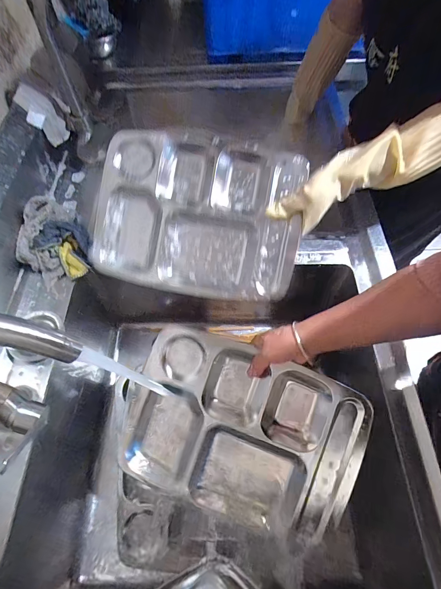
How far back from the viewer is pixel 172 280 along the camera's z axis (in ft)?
1.80

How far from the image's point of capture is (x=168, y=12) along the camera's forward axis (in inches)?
48.56

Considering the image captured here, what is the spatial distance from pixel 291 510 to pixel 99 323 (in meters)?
0.55

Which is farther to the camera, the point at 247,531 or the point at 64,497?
the point at 64,497

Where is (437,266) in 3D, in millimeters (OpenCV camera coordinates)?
(245, -32, 353)

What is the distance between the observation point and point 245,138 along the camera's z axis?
1.09 meters

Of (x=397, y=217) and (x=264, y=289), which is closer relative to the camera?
(x=264, y=289)

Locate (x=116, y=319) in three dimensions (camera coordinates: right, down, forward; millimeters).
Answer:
(-252, 60, 757)

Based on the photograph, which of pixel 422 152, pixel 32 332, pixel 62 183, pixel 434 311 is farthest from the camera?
pixel 62 183

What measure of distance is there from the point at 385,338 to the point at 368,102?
58.5cm

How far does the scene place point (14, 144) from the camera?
0.56m

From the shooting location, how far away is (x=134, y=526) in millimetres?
550

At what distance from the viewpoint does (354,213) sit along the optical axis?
2.116 feet

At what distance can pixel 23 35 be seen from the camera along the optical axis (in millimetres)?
725

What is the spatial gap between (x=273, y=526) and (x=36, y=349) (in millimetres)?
444

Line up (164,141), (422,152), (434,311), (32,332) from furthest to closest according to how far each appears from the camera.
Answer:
(164,141), (422,152), (434,311), (32,332)

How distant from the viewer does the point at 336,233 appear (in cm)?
59.7

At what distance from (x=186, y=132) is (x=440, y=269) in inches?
35.58

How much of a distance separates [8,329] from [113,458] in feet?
1.74

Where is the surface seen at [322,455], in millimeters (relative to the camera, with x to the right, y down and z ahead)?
(151, 238, 463)

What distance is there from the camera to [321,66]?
79.8 cm

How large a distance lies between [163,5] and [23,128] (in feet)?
3.41

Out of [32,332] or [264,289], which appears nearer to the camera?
[32,332]
